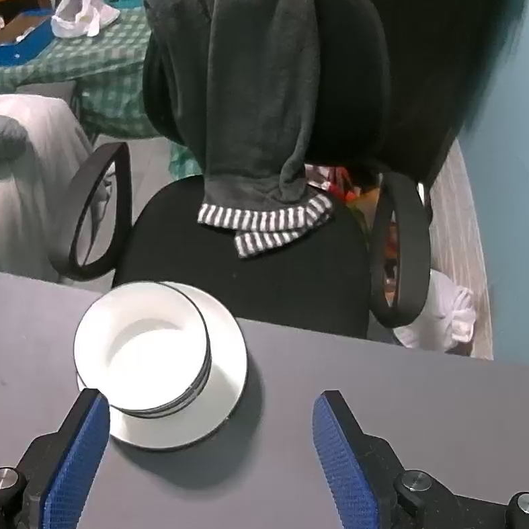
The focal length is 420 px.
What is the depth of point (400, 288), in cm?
49.8
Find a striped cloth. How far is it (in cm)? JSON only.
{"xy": [261, 231], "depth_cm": 71.3}
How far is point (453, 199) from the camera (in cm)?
91.0
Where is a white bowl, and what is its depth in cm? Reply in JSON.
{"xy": [137, 335], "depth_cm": 34.8}
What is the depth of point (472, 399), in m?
0.37
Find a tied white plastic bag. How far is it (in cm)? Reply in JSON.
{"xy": [81, 13], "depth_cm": 126.2}
